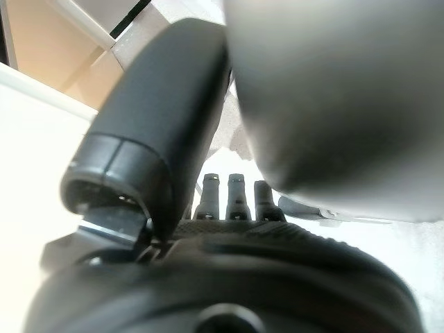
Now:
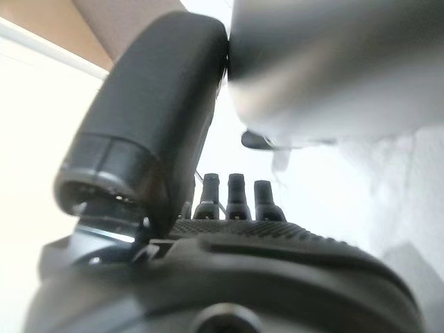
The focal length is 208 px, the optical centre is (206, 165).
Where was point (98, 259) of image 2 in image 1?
moved
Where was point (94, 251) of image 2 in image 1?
moved
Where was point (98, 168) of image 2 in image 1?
moved
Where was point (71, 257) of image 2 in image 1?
moved
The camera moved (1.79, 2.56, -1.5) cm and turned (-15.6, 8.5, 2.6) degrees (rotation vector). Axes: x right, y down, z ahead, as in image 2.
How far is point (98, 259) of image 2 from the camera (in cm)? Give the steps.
In image 1: it moved, so can't triangulate
Depth by eye ≈ 4.9 cm
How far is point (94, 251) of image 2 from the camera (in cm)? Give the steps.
In image 1: it moved, so can't triangulate
Depth by eye ≈ 4.9 cm
